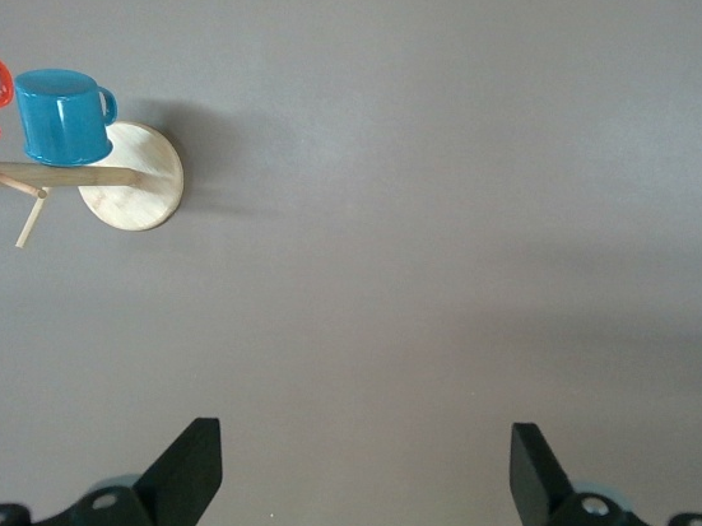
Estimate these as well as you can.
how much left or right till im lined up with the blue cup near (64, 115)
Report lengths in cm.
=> 29.2 cm to the left
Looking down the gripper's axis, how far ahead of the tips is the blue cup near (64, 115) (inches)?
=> 11.6 in
